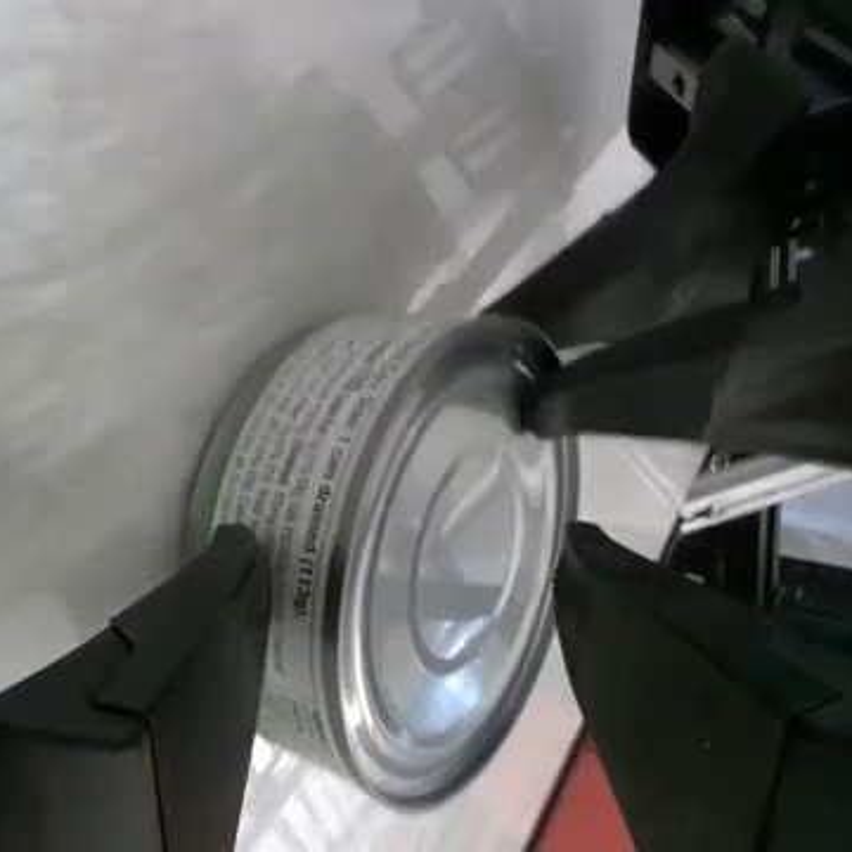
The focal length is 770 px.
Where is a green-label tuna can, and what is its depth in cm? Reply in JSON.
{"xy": [375, 465], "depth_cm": 11.6}
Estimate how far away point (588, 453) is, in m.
0.281
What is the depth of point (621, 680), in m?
0.083
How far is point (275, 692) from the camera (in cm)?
11.9
